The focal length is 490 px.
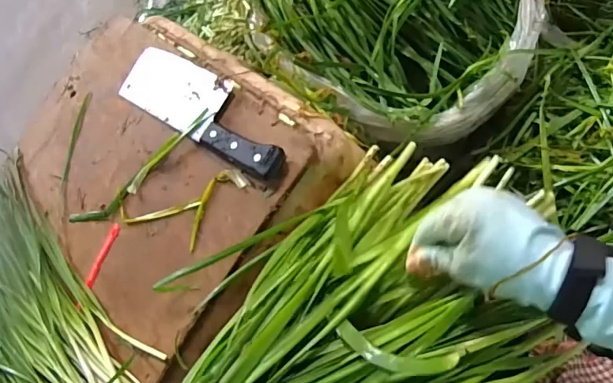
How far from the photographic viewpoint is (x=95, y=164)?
22.16 inches

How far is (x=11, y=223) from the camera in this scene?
57.1 centimetres

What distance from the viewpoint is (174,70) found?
1.791ft

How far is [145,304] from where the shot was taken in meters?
0.47

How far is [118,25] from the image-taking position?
0.63 m

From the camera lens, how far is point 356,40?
0.67 meters

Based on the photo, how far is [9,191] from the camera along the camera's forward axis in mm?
613

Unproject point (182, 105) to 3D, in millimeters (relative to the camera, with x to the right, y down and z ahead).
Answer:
(-140, -96, 521)

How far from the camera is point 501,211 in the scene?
0.29m

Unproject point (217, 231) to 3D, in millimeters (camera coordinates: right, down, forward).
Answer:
(-87, 36, 464)

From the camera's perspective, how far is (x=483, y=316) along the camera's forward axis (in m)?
0.35
